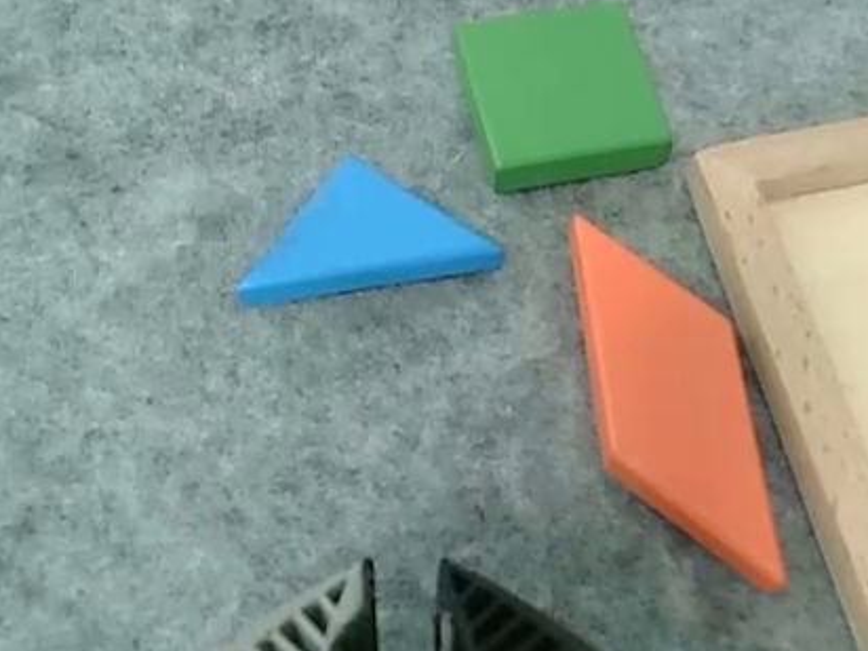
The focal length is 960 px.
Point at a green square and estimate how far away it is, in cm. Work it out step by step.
Pixel: (563, 95)
Endpoints: (471, 110), (651, 79)
Apparent span = √((651 - 471)² + (110 - 79)²) = 183 px
Physical span ≈ 3.4 cm
Depth = focal length · physical span / apparent span = 960 · 3.4 / 183 = 17.8 cm
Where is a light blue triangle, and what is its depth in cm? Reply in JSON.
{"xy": [369, 239], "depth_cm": 16.6}
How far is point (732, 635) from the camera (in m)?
0.148
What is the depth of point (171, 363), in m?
0.161
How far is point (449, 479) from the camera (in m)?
0.155
